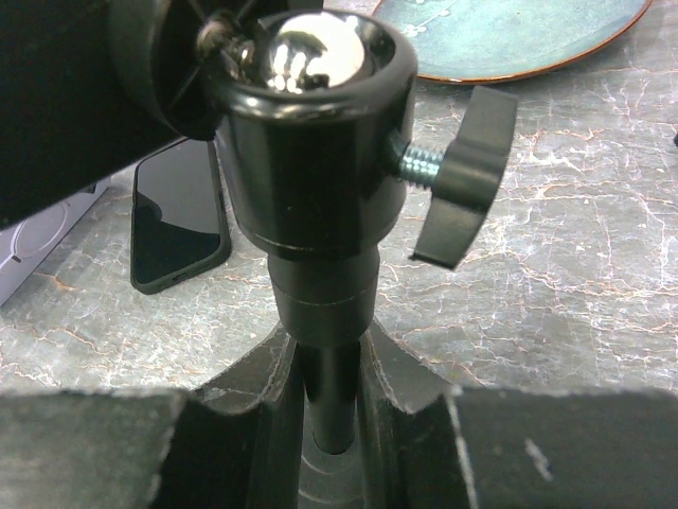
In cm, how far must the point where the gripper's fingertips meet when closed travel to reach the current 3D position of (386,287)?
9.8

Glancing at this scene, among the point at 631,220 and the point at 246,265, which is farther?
the point at 246,265

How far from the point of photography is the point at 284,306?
0.311 ft

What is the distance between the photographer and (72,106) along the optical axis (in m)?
0.062

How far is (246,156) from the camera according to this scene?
61 millimetres

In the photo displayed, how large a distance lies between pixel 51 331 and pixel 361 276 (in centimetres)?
30.5

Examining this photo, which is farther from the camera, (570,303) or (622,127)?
(622,127)

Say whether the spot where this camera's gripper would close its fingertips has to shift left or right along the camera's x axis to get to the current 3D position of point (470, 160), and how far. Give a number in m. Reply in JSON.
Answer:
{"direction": "right", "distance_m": 0.020}

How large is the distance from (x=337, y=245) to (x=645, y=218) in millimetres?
224

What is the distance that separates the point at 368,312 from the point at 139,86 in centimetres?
6.7

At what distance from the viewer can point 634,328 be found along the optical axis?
0.192 meters

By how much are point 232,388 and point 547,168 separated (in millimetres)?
248

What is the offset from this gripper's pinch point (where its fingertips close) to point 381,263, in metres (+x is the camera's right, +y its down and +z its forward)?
(0.029, -0.016, 0.103)

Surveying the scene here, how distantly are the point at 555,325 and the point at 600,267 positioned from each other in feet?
0.134

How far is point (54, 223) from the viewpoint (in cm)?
36.1

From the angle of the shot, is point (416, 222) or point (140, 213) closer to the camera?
point (416, 222)

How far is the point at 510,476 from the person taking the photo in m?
0.030

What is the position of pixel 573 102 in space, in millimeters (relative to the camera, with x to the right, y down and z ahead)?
(162, -105, 281)

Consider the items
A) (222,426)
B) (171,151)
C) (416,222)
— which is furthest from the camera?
(171,151)

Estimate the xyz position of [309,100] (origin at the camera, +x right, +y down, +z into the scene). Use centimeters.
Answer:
(-0.4, -2.1, 5.5)

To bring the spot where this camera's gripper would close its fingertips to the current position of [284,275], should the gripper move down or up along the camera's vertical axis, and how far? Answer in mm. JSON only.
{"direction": "up", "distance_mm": 17}

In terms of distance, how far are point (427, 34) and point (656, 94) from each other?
0.598 feet

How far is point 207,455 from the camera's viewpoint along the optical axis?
0.044 m

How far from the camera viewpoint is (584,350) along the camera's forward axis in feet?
0.633

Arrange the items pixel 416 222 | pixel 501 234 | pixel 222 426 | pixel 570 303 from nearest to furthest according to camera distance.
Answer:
pixel 222 426, pixel 570 303, pixel 501 234, pixel 416 222

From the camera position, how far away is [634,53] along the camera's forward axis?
29.1cm

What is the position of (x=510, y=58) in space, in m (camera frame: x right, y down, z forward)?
(0.131, -0.148, 0.311)
